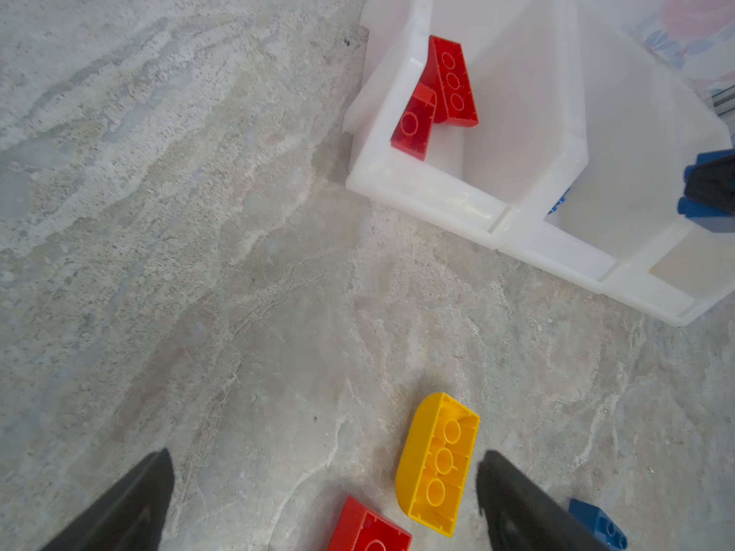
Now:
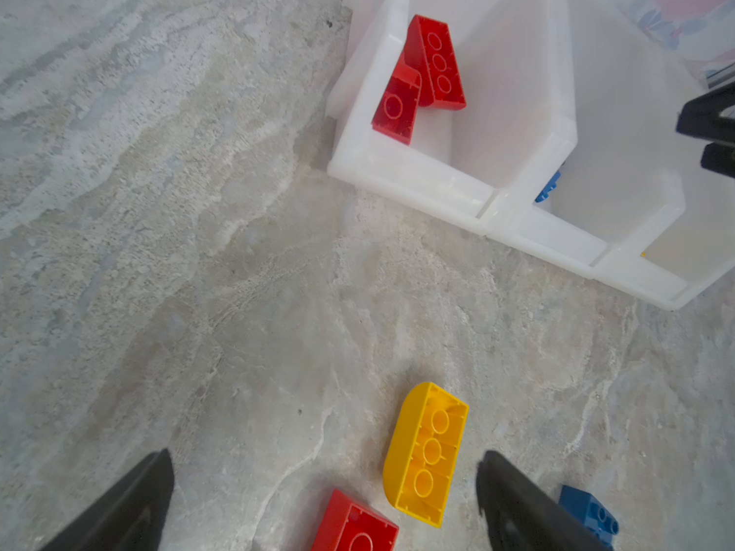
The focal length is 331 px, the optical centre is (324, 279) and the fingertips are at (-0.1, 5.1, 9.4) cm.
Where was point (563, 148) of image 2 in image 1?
[574, 167]
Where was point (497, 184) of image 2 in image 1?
[509, 200]
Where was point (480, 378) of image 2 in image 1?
[490, 390]
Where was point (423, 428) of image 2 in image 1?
[436, 438]
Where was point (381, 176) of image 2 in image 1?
[397, 191]
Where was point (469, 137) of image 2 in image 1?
[480, 152]
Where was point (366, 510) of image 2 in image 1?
[379, 517]
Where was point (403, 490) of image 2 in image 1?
[415, 499]
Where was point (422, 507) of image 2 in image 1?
[434, 516]
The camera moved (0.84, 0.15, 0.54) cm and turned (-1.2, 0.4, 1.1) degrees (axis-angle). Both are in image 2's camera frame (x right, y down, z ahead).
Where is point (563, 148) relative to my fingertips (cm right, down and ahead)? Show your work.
Match in image 1: (574, 167)
Lens distortion: small
Corrected for the turn = (574, 167) rotated by (1.2, -0.4, -1.1) degrees = (570, 155)
Shift in x = 570 - 563 = 7 px, too small to triangulate
Estimated depth ≈ 19.2 cm
Right of the camera ≈ 13.9 cm
Down from the camera ≈ -7.2 cm
Offset = (right, down, depth) - fingertips = (13.9, -7.2, 19.2) - (-0.1, 5.1, 9.4) = (14.0, -12.3, 9.8) cm
Between the fingers? no
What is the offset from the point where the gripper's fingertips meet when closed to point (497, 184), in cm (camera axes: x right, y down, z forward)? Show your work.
Match in image 1: (509, 200)
Lens distortion: small
Corrected for the turn = (509, 200) rotated by (1.2, -0.4, -1.1) degrees = (505, 189)
Shift in x = 505 - 497 = 8 px, too small to triangulate
Estimated depth ≈ 21.3 cm
Right of the camera ≈ 11.1 cm
Down from the camera ≈ -5.7 cm
Offset = (right, down, depth) - fingertips = (11.1, -5.7, 21.3) - (-0.1, 5.1, 9.4) = (11.2, -10.8, 11.9) cm
Between the fingers? no
